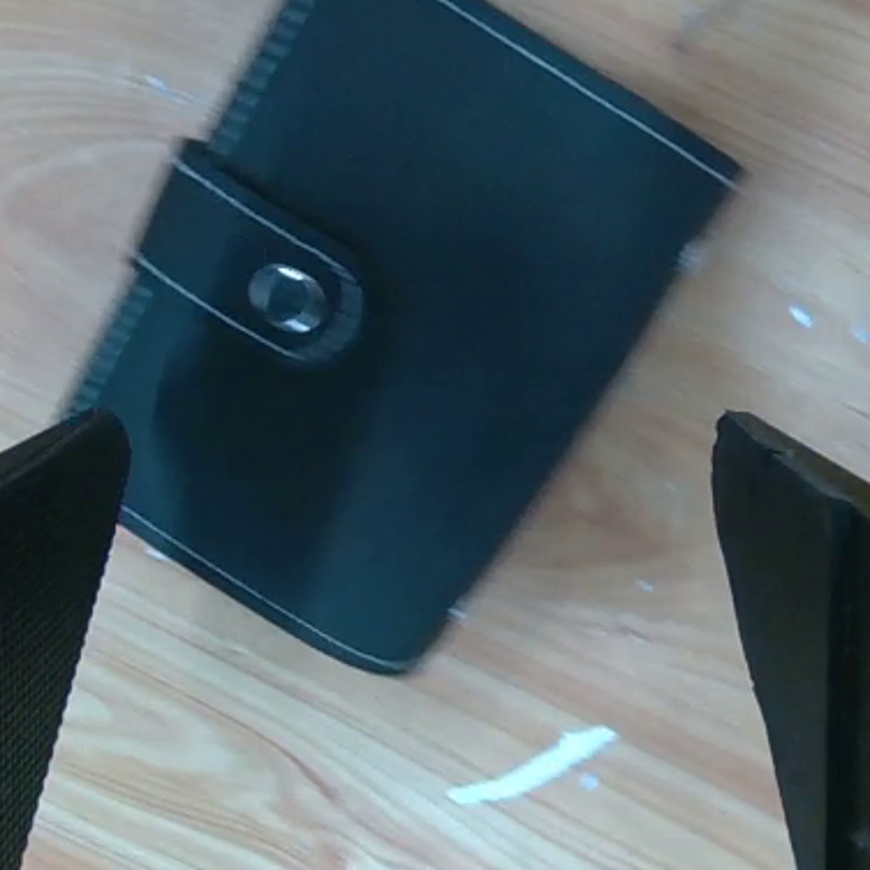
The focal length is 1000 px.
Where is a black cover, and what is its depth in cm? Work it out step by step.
Pixel: (429, 165)
Opposite edges: (197, 573), (541, 40)
Size in pixels = sqrt((541 - 197)^2 + (573 - 40)^2) = 634 px
True size: about 10.6 cm
Distance = focal length * true size / size in pixels = 1000 * 10.6 / 634 = 16.7 cm
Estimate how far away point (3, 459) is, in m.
0.121
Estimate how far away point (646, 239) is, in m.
0.155
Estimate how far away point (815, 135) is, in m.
0.166
